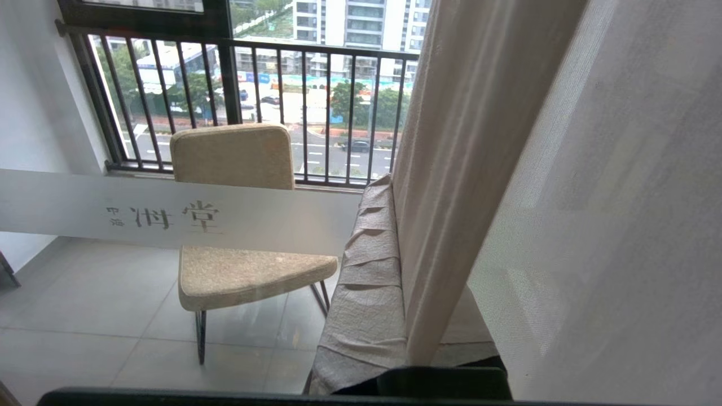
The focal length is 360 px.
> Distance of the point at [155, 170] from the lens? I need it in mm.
2000 millimetres
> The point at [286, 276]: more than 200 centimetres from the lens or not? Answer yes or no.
no
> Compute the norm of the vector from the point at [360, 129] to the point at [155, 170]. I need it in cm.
116.7 centimetres
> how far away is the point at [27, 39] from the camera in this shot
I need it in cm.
157.4 centimetres
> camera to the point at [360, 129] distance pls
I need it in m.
1.834 metres
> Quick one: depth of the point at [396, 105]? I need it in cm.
175.0 centimetres
